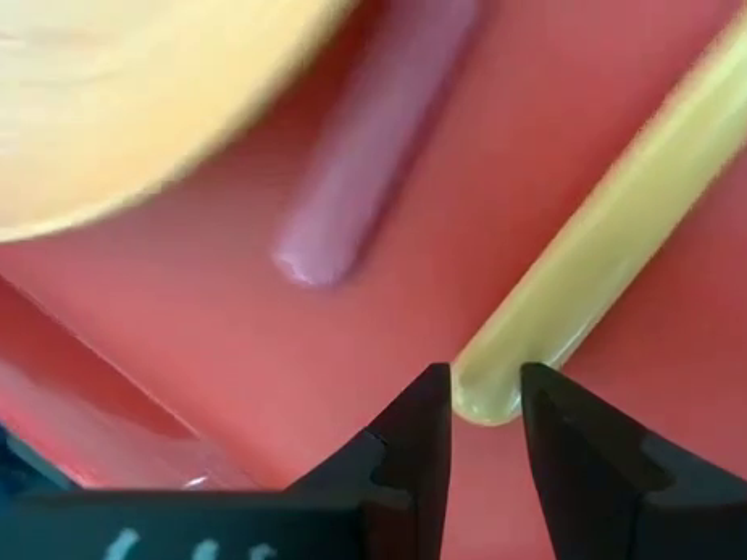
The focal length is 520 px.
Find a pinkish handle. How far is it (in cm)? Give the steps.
Location: (370, 137)
Edge pixels: (332, 114), (410, 152)
Size in the image = sqrt((410 - 332)**2 + (152 - 114)**2) = 87 px
Actual size ~ 1.8 cm
Depth = focal length * actual size / size in the image = 520 * 1.8 / 87 = 10.8 cm
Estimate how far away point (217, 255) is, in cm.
12.6
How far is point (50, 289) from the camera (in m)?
0.14
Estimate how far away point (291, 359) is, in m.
0.13
